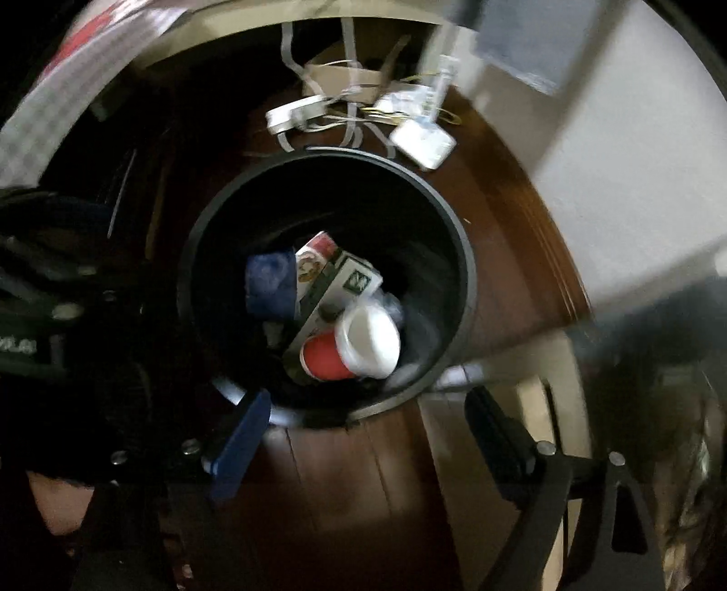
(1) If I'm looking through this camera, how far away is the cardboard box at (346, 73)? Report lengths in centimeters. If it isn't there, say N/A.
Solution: Estimated at 51.0 centimetres.
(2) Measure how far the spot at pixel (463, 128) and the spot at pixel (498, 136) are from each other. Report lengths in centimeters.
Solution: About 11.5 centimetres.
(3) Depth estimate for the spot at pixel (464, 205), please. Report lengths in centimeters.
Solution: That's 52.7 centimetres.
